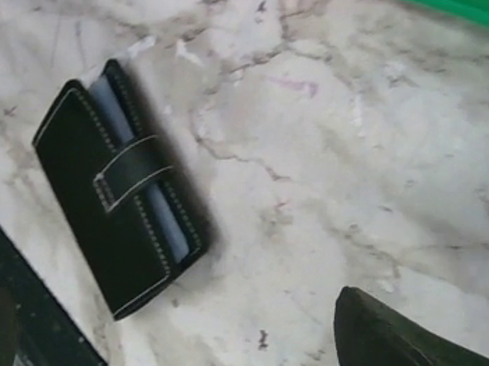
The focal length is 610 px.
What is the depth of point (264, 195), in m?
0.246
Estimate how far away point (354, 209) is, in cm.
21.8
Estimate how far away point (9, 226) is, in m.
0.395
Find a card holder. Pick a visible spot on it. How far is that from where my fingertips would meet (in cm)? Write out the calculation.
Where the fingertips would meet: pixel (173, 298), depth ≈ 14.9 cm
Card holder: pixel (119, 187), depth ≈ 27.2 cm
Ahead = object depth − fingertip depth = 27.2 − 14.9 = 12.3 cm
Right of the fingertips ≈ -2.9 cm
Down from the fingertips ≈ -3.5 cm
Distance = √(ahead² + right² + down²) = √(12.3² + (-2.9)² + (-3.5)²) = 13.1 cm
